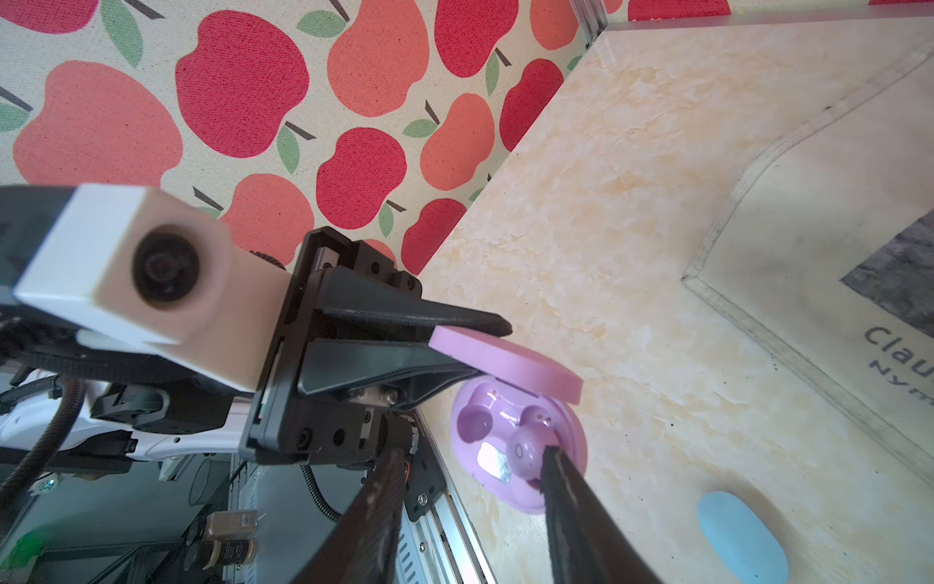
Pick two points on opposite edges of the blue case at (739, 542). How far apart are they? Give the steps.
Actual size ≈ 4.0 cm
Edges: (720, 558), (763, 524)
Size in the image = sqrt((763 - 720)^2 + (558 - 524)^2) = 55 px
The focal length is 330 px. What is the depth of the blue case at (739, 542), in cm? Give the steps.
Depth = focal length * actual size / size in the image = 330 * 4.0 / 55 = 24.0 cm
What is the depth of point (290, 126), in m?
0.516
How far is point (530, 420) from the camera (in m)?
0.116
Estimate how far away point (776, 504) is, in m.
0.261
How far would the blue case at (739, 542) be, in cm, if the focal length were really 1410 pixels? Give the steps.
Depth = focal length * actual size / size in the image = 1410 * 4.0 / 55 = 102.5 cm
